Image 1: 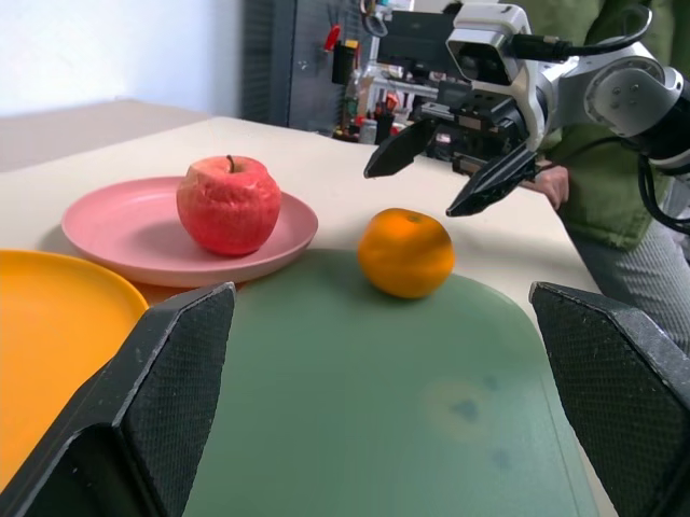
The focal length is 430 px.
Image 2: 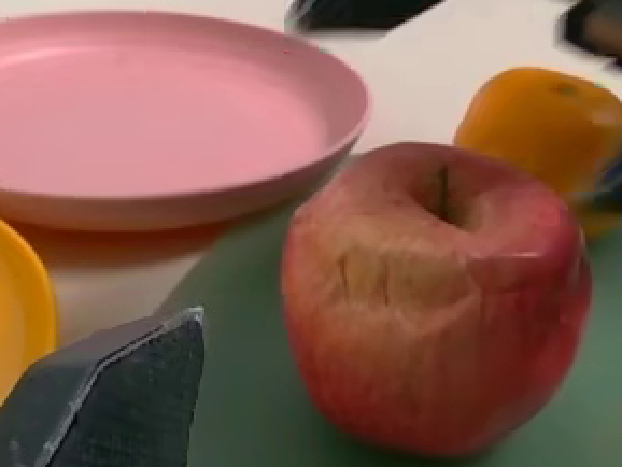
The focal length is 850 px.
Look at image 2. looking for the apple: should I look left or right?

right

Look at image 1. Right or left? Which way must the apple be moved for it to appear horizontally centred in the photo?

right

